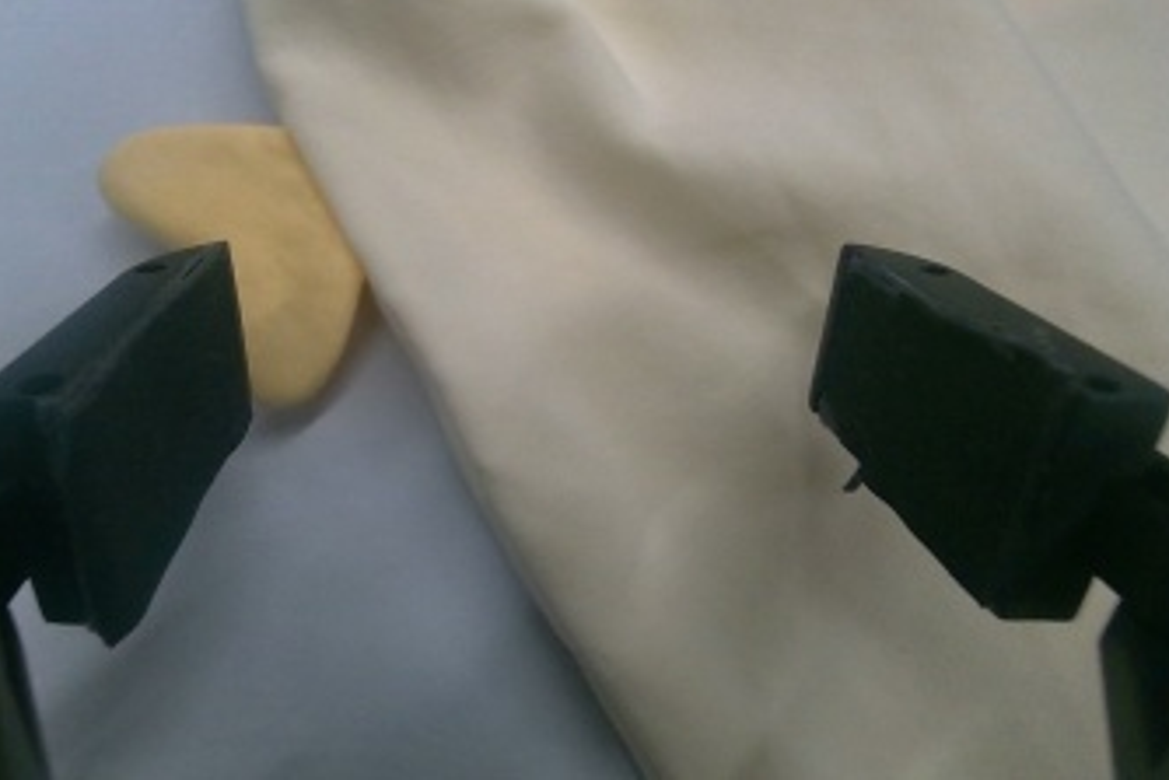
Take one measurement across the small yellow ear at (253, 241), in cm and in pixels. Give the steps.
Real span ≈ 4.1 cm
Opposite edges: (168, 128), (341, 357)
Apparent span = √((341 - 168)² + (357 - 128)²) = 287 px
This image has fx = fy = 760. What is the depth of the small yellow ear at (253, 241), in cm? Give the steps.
Distance from the camera = focal length · real span / apparent span = 760 · 4.1 / 287 = 10.9 cm
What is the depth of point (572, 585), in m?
0.108
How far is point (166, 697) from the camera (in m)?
0.102
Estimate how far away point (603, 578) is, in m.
0.109
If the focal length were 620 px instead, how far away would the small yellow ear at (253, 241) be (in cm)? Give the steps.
Distance from the camera = focal length · real span / apparent span = 620 · 4.1 / 287 = 8.9 cm
